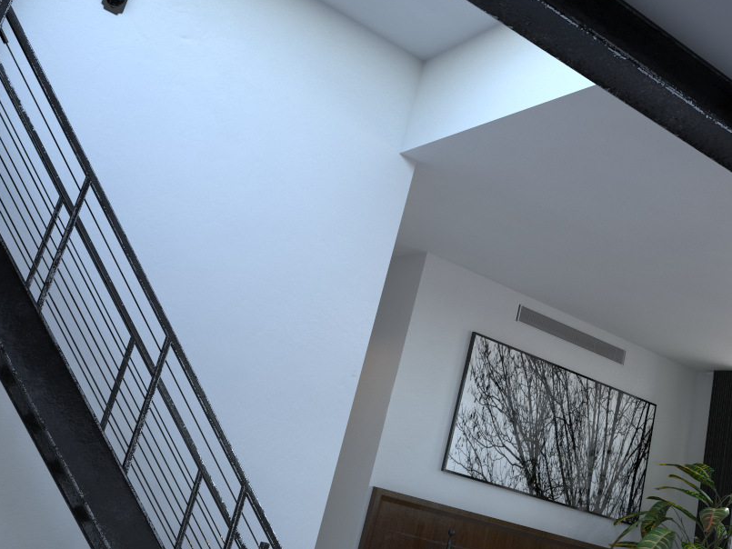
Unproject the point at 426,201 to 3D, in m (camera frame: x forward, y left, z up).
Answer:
(6.02, -0.45, 0.55)

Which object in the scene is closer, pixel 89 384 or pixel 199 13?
pixel 89 384

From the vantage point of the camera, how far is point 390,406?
7.00 meters

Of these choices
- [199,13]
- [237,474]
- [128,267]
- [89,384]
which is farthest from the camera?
[199,13]

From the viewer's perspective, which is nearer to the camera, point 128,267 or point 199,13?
point 128,267

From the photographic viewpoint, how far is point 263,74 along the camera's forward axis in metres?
4.79

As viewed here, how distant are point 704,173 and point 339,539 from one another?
14.1 feet

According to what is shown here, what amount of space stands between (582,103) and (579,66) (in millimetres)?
3065

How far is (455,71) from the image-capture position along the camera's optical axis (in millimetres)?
5008

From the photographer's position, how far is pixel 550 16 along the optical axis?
3.31 feet

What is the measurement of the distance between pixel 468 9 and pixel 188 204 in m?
1.99

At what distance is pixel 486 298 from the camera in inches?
301

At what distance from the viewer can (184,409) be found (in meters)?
4.41

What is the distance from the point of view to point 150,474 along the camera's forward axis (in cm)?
430

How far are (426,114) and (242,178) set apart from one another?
1.28 m

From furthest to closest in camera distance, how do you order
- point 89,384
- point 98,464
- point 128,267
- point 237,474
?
point 128,267 > point 89,384 > point 237,474 > point 98,464

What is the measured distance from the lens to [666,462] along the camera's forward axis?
8762 millimetres

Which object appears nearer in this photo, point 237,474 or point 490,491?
point 237,474

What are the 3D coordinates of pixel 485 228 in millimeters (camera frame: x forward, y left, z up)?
(6273, -931, 359)

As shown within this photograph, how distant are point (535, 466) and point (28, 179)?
5.46 m

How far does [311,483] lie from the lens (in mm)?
4779

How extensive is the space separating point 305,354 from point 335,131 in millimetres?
1400

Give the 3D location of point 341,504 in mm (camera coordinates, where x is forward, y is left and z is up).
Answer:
(7088, 211, -1981)
